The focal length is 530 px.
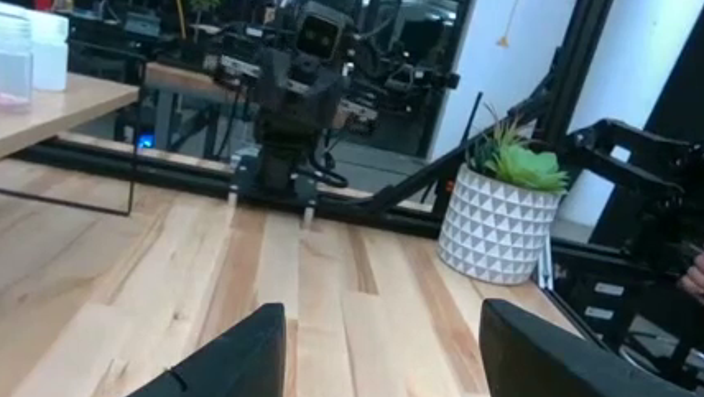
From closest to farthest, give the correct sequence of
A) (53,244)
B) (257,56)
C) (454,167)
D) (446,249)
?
(53,244) → (257,56) → (446,249) → (454,167)

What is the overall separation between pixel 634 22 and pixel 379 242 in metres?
2.866

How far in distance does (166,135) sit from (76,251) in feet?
5.204

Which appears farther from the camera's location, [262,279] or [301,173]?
[301,173]

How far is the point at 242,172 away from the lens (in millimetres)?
752

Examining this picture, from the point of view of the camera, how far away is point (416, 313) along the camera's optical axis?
1.795 feet

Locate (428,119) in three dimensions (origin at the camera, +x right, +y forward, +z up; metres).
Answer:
(0.501, 3.598, 0.517)

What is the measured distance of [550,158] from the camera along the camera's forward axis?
0.673 m

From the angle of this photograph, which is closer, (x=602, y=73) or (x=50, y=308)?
(x=50, y=308)

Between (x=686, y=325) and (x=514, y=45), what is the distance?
221.2cm

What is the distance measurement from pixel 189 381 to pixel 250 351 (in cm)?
1.3

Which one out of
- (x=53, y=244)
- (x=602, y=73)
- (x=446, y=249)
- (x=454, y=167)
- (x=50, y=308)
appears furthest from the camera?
(x=602, y=73)

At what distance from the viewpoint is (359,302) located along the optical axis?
54.0 centimetres

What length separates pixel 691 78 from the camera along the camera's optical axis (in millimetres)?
2142

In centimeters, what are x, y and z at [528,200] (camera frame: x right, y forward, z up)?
(21.0, 64.4, -0.3)

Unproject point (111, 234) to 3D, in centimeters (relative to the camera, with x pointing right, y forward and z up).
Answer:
(-25.6, 55.3, -3.8)

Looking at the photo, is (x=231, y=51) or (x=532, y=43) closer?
(x=231, y=51)

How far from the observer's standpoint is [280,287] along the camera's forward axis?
0.528 meters

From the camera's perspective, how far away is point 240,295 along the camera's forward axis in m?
0.494

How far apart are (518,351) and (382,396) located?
0.336 m

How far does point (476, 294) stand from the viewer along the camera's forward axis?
0.632 meters

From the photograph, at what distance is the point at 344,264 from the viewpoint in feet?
2.037
